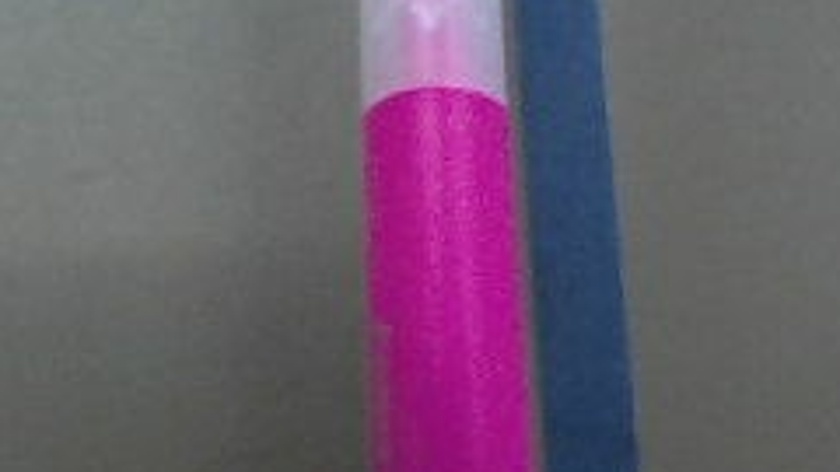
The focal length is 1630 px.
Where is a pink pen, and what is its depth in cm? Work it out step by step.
Position in the image: (453, 407)
Edges: (375, 353), (525, 344)
Size in the image = sqrt((525 - 375)^2 + (353 - 344)^2) = 150 px
Real size: about 1.4 cm
Distance = focal length * real size / size in the image = 1630 * 1.4 / 150 = 15.2 cm
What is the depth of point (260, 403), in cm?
17.7
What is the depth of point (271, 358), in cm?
17.8
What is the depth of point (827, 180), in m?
0.19
